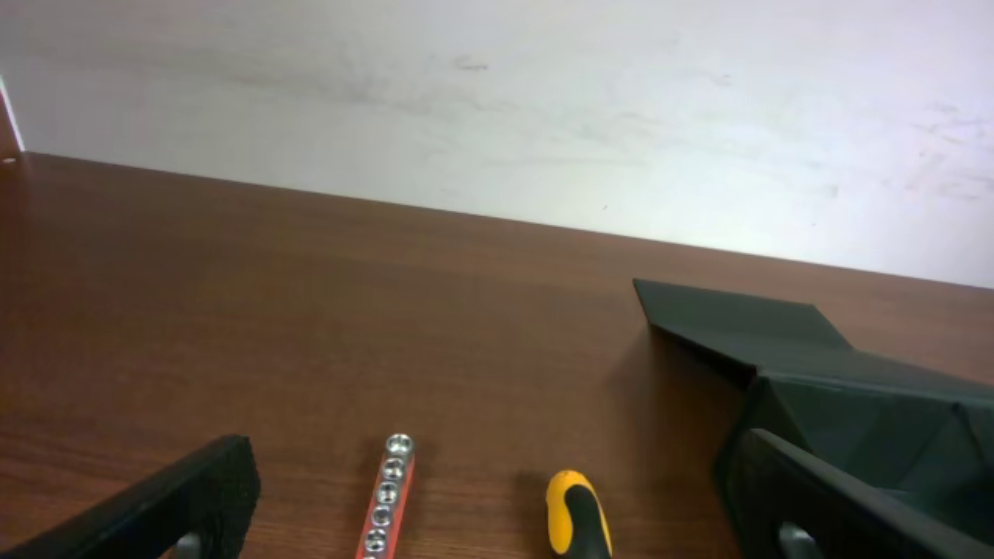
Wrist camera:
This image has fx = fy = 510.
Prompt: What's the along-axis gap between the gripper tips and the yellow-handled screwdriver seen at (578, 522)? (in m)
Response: approximately 0.096 metres

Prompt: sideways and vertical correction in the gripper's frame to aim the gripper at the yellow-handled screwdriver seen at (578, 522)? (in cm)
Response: right by 3.9 centimetres, then down by 14.0 centimetres

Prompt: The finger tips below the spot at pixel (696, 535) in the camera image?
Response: no

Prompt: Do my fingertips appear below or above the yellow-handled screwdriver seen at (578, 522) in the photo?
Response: above

